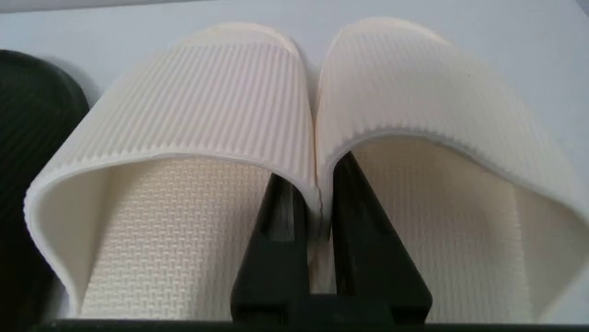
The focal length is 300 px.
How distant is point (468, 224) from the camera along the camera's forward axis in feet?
0.430

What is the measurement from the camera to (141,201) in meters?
0.137

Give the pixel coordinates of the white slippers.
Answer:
[212,120]

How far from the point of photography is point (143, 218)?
0.439ft
